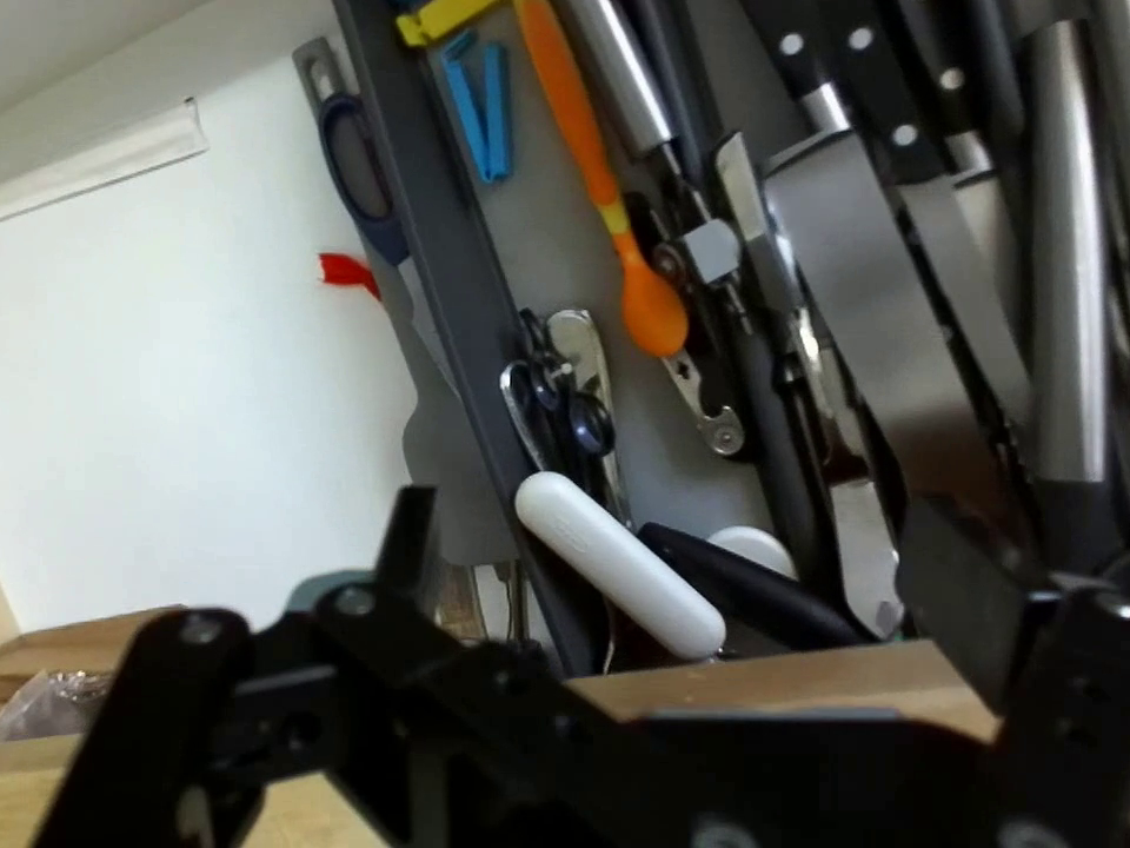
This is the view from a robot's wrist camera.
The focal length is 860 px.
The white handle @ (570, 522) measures 2.7 cm across.
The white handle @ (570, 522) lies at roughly 36.5 cm from the camera.
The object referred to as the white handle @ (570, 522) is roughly 11.0 cm long.
